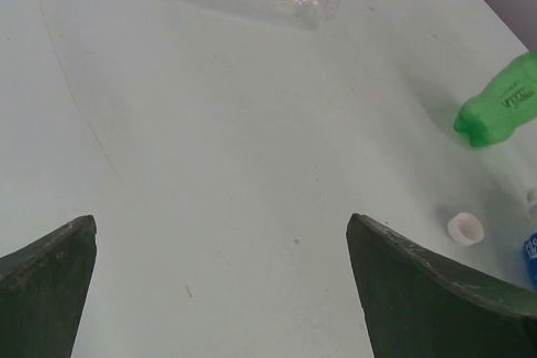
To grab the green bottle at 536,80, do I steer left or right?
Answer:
Right.
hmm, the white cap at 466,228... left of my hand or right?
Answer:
Right.
